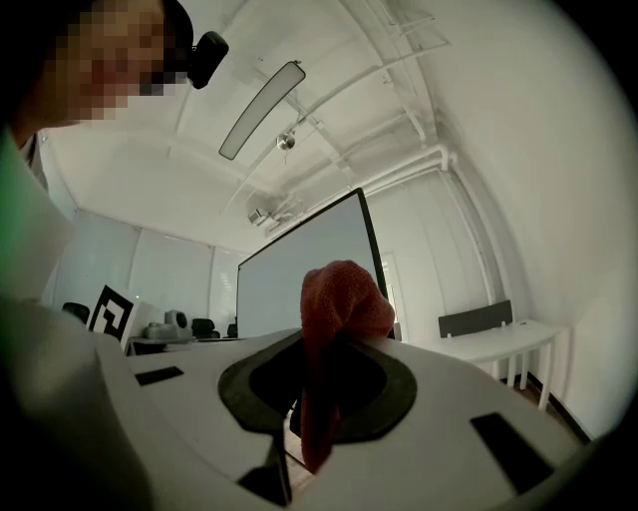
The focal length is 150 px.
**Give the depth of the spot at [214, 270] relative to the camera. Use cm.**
Around 216.6 centimetres.

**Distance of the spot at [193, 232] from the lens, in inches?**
Roughly 80.7 inches from the viewpoint.

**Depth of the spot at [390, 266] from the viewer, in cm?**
The depth is 188.3 centimetres.

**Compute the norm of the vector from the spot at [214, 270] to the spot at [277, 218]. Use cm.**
I get 152.0 centimetres.

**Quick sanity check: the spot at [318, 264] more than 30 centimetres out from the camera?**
Yes

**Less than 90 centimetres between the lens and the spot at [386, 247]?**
No

